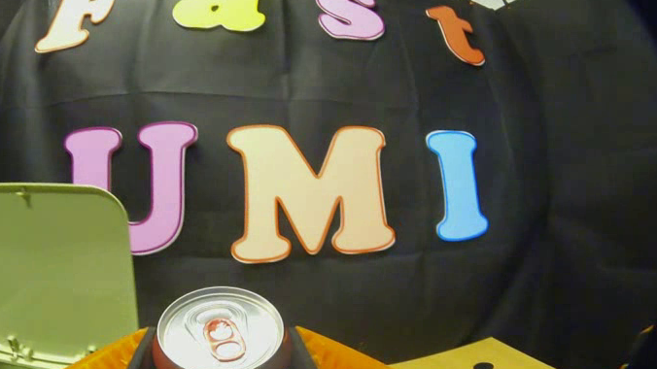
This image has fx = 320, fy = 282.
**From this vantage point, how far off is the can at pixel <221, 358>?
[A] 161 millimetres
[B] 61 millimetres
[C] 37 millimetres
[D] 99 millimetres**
[D]

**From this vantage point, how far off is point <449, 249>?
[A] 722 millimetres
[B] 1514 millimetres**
[A]

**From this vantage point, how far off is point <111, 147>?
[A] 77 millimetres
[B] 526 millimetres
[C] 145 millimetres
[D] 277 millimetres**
[B]

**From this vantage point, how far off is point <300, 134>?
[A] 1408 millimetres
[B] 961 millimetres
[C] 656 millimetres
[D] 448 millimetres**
[C]

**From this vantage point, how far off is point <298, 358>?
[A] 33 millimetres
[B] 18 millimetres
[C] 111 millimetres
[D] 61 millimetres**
[C]

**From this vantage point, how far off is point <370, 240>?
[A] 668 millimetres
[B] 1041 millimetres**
[A]

